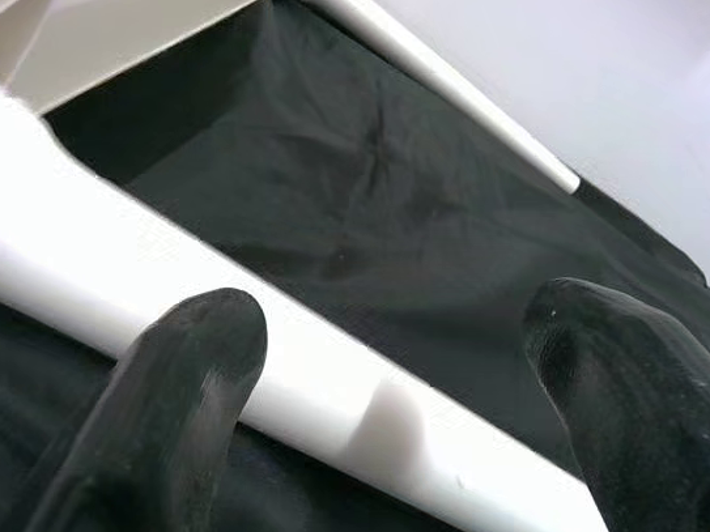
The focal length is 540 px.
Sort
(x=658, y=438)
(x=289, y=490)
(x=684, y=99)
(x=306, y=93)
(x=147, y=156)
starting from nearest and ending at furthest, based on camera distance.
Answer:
(x=658, y=438)
(x=289, y=490)
(x=147, y=156)
(x=306, y=93)
(x=684, y=99)

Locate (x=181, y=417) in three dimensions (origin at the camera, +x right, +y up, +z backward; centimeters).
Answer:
(-2.1, -1.8, -6.3)

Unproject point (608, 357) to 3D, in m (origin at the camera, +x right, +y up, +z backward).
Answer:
(0.035, -0.013, -0.074)

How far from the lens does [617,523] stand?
7.1cm

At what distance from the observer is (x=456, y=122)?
1.720 ft

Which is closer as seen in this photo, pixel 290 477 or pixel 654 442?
pixel 654 442

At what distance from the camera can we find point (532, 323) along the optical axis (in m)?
0.099

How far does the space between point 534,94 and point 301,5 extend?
29.0 cm

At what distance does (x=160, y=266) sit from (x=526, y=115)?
1.962 ft

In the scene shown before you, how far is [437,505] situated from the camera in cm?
14.9

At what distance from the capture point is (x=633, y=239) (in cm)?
64.1

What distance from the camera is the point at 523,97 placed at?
62.8 cm

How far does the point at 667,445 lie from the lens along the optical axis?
0.062 metres

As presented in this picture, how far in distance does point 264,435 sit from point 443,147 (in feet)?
1.168

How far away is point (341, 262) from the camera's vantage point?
9.11 inches

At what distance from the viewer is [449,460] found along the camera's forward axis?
147 millimetres

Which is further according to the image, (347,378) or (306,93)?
(306,93)

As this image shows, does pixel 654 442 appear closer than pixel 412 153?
Yes

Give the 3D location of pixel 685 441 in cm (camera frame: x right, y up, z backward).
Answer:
(3.8, -2.0, -6.0)

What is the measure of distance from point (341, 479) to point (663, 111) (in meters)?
0.651

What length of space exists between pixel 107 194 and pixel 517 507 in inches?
5.57

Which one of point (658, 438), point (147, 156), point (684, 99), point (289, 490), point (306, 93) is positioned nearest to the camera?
point (658, 438)

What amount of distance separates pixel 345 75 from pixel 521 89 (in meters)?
0.283
